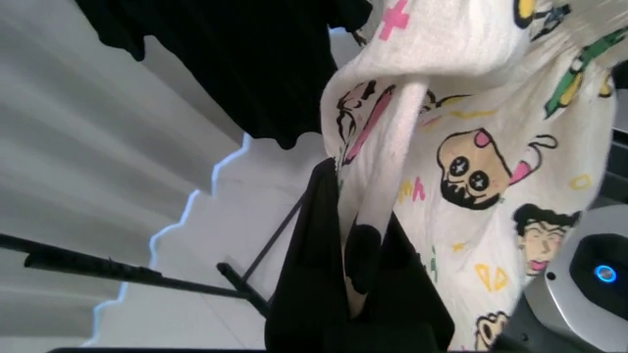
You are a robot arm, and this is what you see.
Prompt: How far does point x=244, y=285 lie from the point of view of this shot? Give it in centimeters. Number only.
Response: 118.4

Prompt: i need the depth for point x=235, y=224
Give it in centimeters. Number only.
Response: 132.5

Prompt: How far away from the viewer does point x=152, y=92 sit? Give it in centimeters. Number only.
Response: 109.3

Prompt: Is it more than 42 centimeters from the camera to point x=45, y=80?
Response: Yes.

